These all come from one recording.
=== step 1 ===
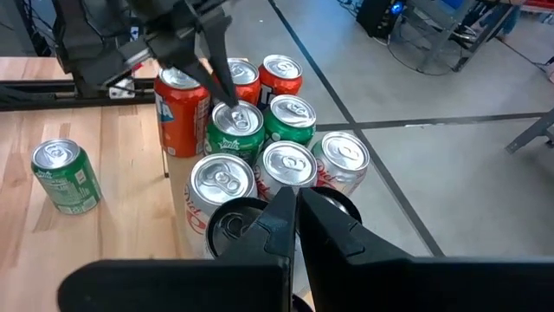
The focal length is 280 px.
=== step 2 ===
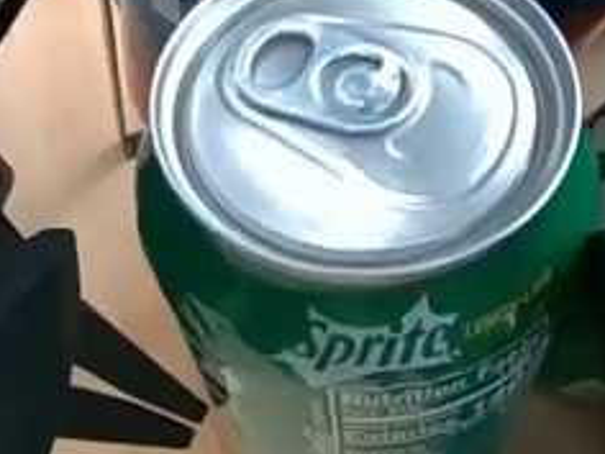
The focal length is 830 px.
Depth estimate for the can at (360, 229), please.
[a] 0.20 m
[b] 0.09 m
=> b
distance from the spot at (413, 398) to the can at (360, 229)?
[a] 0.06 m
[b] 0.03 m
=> b
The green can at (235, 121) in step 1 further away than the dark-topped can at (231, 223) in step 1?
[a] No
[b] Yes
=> b
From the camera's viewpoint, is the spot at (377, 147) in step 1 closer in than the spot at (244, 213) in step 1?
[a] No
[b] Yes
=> a
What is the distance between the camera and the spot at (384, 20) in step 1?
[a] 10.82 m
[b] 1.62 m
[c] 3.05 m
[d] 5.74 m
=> c
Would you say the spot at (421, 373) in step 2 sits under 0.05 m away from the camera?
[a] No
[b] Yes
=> a
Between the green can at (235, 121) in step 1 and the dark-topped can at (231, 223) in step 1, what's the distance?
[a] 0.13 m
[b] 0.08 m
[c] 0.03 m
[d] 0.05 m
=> a
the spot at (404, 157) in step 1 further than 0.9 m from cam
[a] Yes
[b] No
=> a
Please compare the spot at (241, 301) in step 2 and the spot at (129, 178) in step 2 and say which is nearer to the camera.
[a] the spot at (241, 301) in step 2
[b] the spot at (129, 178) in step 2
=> a
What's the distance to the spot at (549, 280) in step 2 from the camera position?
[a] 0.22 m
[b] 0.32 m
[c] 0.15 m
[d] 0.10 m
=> d
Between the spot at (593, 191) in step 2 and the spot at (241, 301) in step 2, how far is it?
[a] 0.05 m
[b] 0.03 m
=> a
